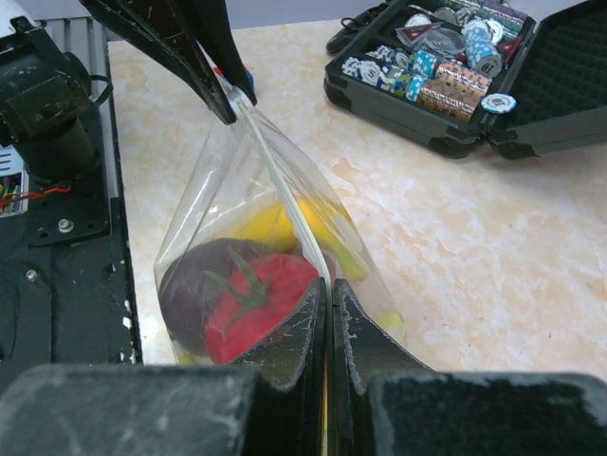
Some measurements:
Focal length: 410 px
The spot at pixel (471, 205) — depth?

~463 mm

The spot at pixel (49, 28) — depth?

~621 mm

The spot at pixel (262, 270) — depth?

~237 mm

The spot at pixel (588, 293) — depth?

~400 mm

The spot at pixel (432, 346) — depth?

~366 mm

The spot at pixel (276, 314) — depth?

~207 mm

